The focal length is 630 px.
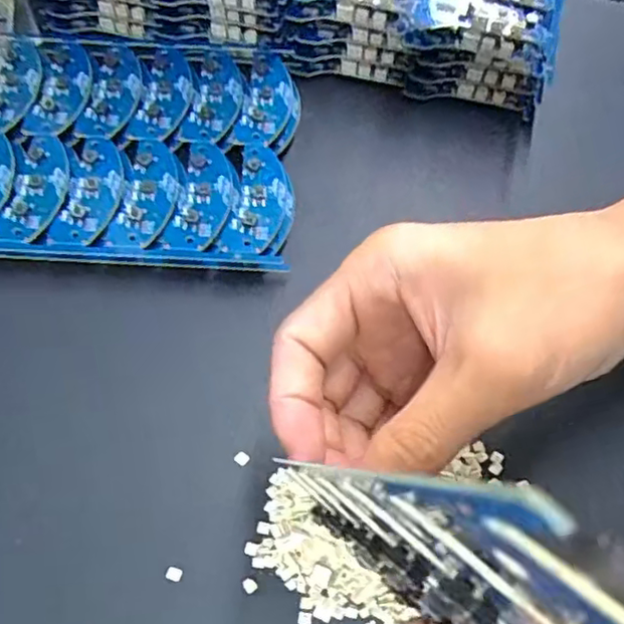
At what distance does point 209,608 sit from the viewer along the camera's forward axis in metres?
0.228

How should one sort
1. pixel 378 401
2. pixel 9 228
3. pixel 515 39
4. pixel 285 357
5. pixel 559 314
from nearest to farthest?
pixel 559 314 < pixel 285 357 < pixel 378 401 < pixel 9 228 < pixel 515 39

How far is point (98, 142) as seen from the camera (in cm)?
31.8

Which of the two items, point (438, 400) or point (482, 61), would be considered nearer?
point (438, 400)

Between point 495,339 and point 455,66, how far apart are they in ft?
0.737

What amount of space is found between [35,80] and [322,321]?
235 millimetres

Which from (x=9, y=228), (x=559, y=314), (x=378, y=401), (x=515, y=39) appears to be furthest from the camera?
(x=515, y=39)

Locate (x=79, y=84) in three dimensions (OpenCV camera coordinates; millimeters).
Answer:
(-120, -116, 334)

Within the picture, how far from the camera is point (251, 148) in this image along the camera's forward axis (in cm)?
32.0

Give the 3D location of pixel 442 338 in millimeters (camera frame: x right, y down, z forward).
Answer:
(38, 8, 187)

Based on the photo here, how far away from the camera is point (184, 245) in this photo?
292 mm

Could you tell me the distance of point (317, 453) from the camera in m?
0.181

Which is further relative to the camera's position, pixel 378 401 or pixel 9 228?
pixel 9 228

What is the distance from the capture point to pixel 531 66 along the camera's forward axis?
1.116 feet

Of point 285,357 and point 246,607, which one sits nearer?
point 285,357

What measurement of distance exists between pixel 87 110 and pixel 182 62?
0.058 metres

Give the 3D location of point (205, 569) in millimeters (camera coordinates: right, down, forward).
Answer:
(-41, 100, 235)

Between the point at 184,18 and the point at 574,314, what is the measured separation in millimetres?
275

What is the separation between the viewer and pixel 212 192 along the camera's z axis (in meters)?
0.304

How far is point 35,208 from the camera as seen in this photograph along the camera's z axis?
11.58 inches

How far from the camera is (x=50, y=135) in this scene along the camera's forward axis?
31.7 centimetres

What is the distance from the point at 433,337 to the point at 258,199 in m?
0.143

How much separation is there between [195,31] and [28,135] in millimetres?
108
